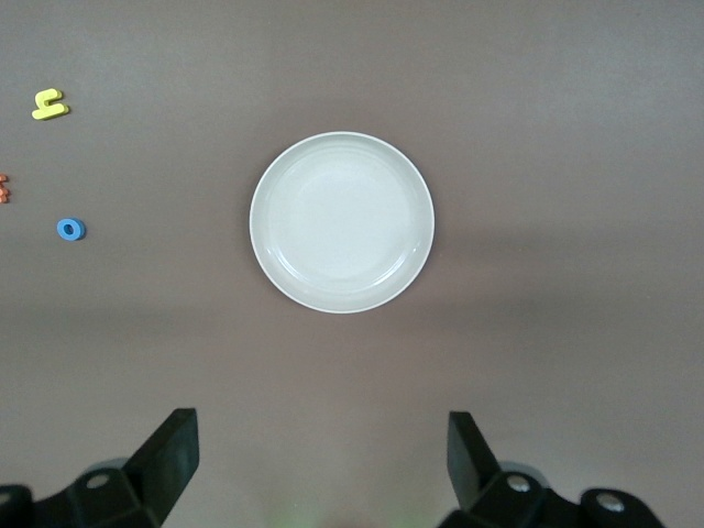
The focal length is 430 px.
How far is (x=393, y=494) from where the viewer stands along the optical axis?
58.2cm

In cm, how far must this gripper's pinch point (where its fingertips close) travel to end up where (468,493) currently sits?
6.1

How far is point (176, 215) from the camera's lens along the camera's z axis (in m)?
0.471

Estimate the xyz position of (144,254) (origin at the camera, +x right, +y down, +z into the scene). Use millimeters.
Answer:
(-239, -13, 482)

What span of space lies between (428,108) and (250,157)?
19.7cm

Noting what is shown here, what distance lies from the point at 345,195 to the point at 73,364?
39.2 centimetres

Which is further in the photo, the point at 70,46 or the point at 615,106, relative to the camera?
the point at 615,106

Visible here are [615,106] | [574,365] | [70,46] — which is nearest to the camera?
[70,46]

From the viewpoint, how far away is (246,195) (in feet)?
1.532

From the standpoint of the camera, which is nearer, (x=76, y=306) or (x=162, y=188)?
(x=162, y=188)

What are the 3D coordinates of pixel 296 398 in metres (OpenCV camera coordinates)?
(-0.074, 0.168, 0.537)

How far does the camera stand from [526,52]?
437 millimetres

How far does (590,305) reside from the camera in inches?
20.24

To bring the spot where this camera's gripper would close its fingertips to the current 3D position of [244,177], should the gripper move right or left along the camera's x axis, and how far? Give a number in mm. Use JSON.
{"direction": "left", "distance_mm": 109}

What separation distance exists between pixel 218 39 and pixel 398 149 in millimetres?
213

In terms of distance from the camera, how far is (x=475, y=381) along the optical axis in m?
0.537

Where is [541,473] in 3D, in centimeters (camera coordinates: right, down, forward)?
(25.7, 28.5, 57.9)

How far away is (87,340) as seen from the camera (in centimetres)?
50.8

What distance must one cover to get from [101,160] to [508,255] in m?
0.463

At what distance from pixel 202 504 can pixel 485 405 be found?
1.330ft

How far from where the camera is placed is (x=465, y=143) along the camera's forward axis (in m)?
0.460

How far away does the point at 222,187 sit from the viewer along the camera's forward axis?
1.522 feet

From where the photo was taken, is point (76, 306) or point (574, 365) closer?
point (76, 306)

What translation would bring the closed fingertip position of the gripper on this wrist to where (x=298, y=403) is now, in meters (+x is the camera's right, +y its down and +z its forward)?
(-0.060, 0.114, 0.375)

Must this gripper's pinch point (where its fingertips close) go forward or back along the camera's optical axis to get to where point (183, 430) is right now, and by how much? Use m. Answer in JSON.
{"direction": "back", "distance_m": 0.028}

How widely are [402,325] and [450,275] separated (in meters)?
0.083

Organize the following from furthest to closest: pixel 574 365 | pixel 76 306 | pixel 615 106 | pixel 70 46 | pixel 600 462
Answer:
1. pixel 600 462
2. pixel 574 365
3. pixel 76 306
4. pixel 615 106
5. pixel 70 46
